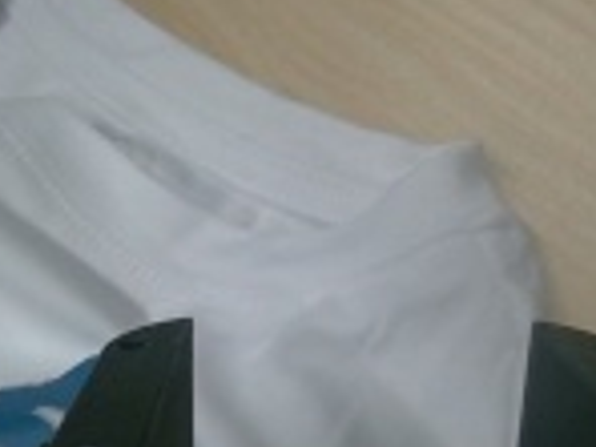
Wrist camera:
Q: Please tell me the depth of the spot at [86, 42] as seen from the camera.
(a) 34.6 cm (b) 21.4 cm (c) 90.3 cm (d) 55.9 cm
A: b
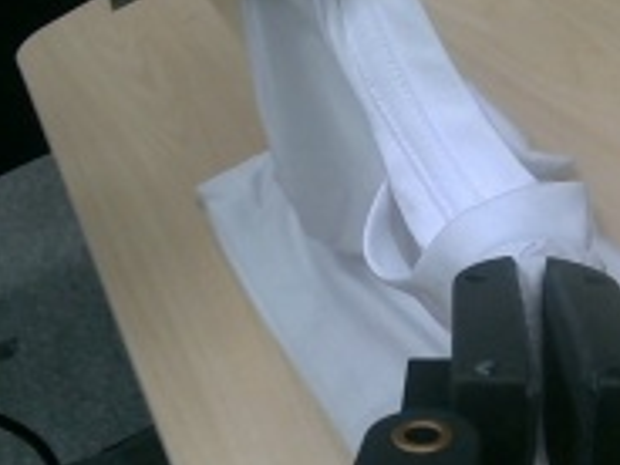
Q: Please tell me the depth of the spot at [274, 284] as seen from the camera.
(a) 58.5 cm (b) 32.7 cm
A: b
